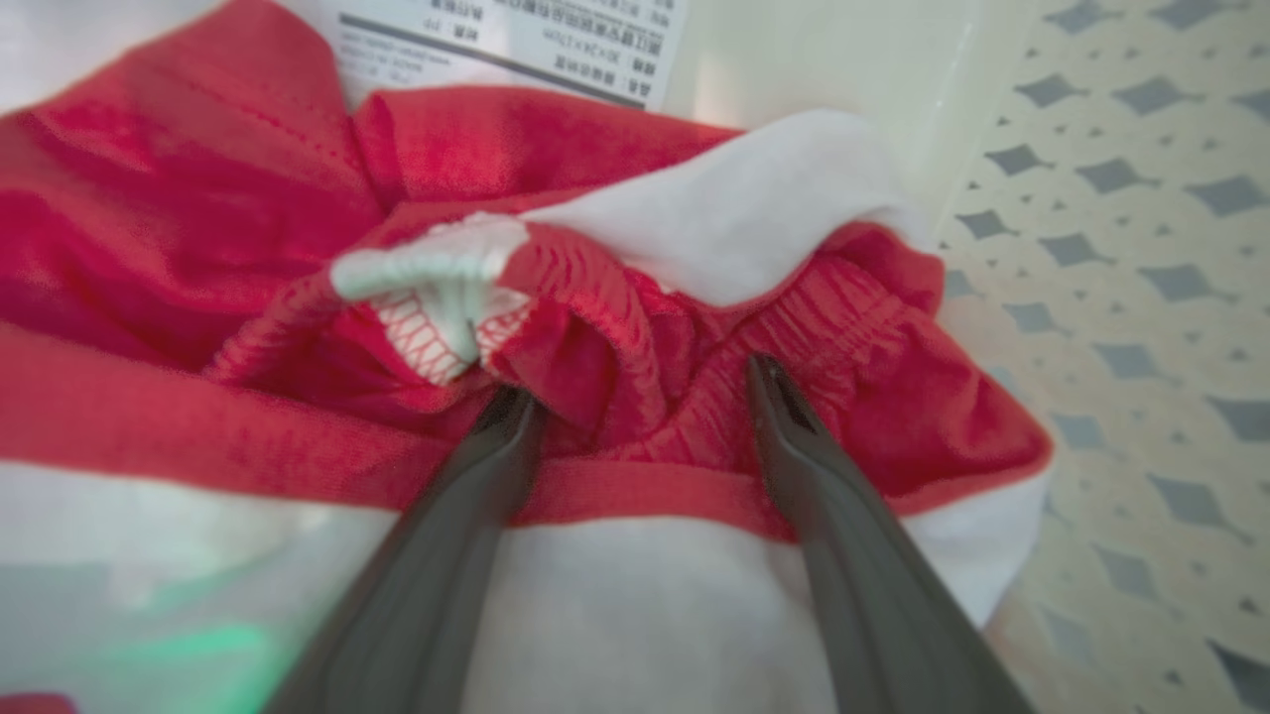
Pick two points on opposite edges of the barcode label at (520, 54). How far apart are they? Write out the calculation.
Physical span ≈ 6.8 cm
Edges: (335, 54), (673, 54)
Apparent span = 673 - 335 = 338 px
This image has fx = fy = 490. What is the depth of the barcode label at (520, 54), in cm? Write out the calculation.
Distance from the camera = focal length × physical span / apparent span = 490 × 6.8 / 338 = 9.9 cm
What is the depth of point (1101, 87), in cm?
8.3
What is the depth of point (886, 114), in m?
0.12
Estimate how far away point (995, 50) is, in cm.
10.2
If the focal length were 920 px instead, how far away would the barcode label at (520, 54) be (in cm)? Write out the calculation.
Distance from the camera = focal length × physical span / apparent span = 920 × 6.8 / 338 = 18.5 cm
